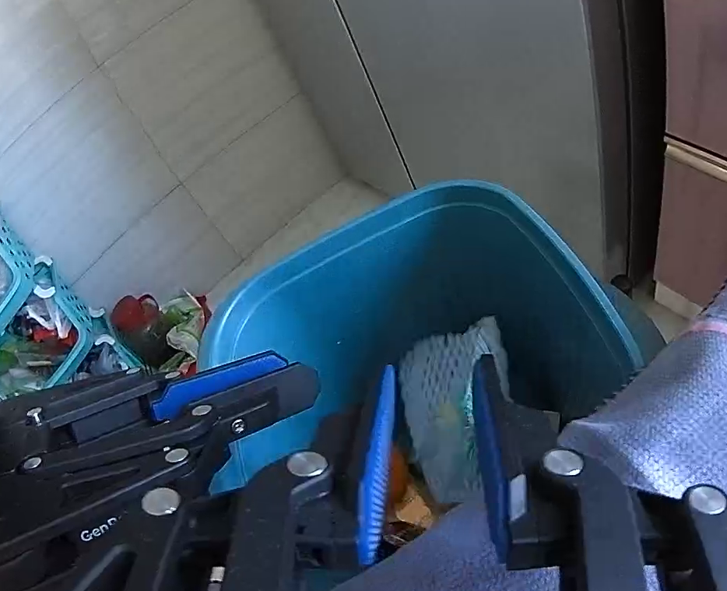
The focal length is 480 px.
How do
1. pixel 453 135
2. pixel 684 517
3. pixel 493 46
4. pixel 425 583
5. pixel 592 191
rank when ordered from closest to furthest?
pixel 684 517
pixel 425 583
pixel 493 46
pixel 592 191
pixel 453 135

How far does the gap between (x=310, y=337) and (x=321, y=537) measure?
0.804 ft

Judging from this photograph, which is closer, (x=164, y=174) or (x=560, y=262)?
(x=560, y=262)

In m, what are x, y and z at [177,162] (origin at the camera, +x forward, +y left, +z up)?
(1.186, 0.511, 0.345)

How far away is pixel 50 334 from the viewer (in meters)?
0.97

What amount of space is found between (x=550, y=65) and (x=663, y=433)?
0.51 m

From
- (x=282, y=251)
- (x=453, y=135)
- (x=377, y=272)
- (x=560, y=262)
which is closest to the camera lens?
(x=560, y=262)

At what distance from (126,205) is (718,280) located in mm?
1344

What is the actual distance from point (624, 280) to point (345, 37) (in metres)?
0.69

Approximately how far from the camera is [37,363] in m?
0.96

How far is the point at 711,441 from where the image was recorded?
90mm

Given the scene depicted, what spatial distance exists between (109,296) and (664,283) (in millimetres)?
1383

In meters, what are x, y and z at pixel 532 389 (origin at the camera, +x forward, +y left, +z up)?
(0.288, -0.106, -0.062)

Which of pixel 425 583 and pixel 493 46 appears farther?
pixel 493 46

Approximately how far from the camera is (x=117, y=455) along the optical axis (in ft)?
0.38

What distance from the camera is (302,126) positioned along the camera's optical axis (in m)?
1.31

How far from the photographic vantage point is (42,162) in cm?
97.6

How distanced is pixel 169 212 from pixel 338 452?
4.280 feet

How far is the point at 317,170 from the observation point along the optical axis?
4.670ft

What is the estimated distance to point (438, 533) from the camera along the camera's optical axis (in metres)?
0.12

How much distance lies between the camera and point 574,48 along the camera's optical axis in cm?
43.7

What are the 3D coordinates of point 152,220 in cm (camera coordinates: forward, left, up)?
(123.2, 59.5, 19.5)

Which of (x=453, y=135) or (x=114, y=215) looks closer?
(x=453, y=135)
